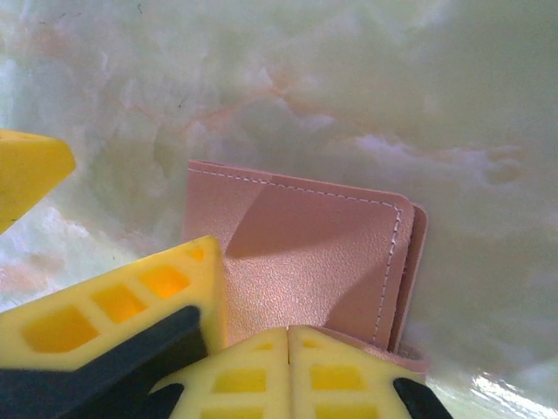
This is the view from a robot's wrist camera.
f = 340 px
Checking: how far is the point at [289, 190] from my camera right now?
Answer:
4.2 inches
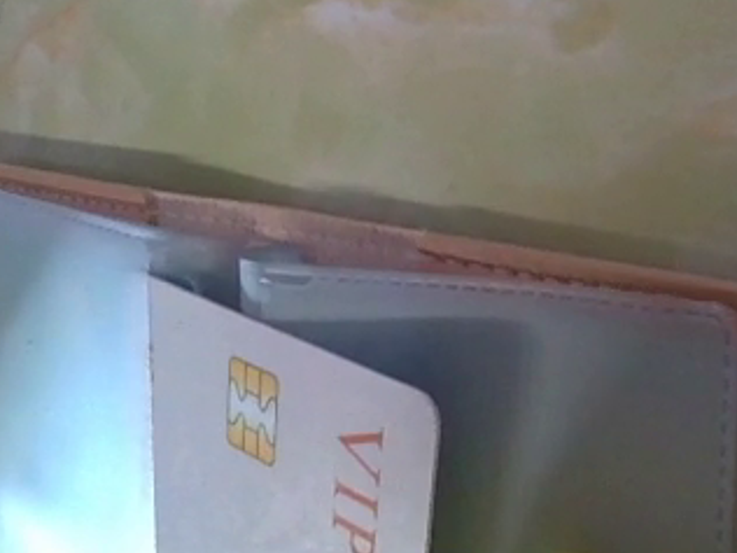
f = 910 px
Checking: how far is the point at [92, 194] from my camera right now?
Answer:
5.7 inches
